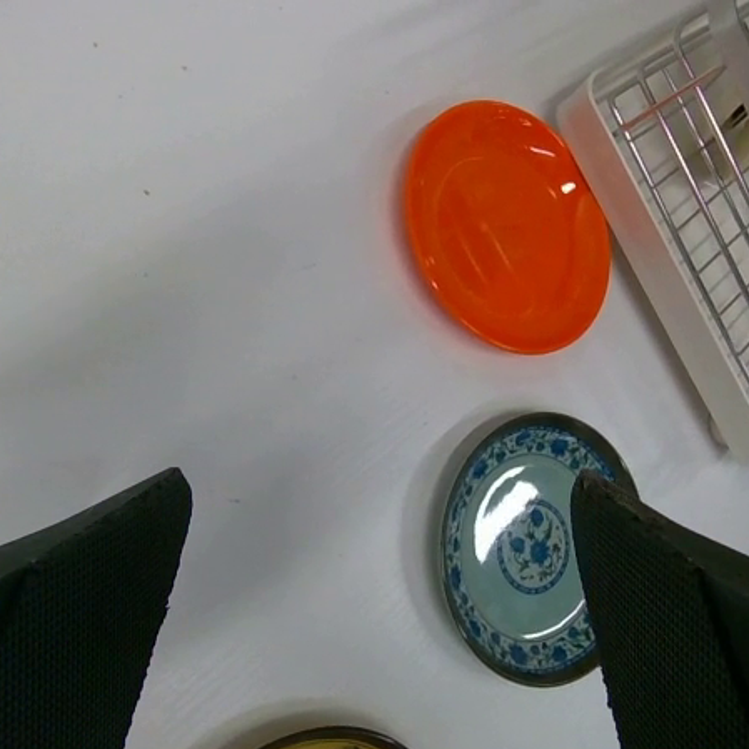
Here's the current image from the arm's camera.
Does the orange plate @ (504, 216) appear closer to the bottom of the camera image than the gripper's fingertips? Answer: no
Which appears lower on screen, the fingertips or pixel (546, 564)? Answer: pixel (546, 564)
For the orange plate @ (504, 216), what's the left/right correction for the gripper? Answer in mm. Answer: 64mm to the right
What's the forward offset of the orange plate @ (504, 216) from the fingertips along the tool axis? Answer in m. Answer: 0.25m
